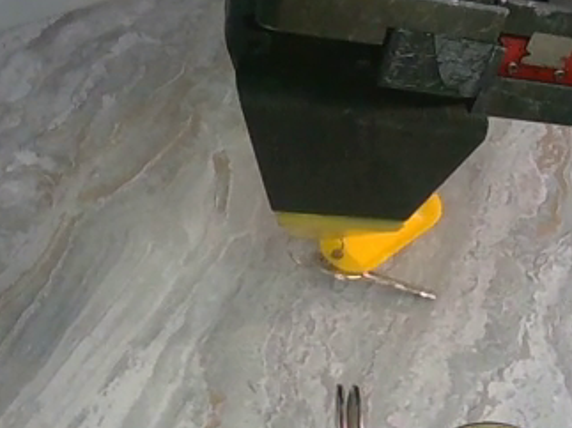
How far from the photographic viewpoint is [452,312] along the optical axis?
223 millimetres

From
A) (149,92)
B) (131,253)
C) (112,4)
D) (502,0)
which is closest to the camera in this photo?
(502,0)

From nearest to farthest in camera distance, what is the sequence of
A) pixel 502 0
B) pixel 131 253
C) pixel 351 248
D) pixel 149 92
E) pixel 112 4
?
pixel 502 0 → pixel 351 248 → pixel 131 253 → pixel 149 92 → pixel 112 4

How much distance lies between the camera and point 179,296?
0.753ft

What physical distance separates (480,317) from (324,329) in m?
0.051

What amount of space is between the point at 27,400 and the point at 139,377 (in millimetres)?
34

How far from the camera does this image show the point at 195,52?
27.6 centimetres

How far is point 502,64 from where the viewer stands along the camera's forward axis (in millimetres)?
130

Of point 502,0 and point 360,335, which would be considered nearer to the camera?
point 502,0

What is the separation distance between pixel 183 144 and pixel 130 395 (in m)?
0.092

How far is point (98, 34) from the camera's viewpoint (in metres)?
0.282

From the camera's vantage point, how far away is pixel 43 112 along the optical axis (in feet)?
0.870

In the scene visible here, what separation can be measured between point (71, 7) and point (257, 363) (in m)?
0.122

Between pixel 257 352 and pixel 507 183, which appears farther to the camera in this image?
pixel 507 183

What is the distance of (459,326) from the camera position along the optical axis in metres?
0.221

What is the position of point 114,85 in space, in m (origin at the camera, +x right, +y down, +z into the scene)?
(-0.065, -0.048, 0.270)

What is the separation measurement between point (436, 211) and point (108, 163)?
0.117 m

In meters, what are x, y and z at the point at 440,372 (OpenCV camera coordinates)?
(0.048, 0.050, 0.214)

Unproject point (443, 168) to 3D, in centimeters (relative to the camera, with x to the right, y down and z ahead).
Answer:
(3.9, -1.1, 16.9)

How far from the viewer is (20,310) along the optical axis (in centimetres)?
23.0

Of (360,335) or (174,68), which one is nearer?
(360,335)

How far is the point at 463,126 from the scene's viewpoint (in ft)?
0.527
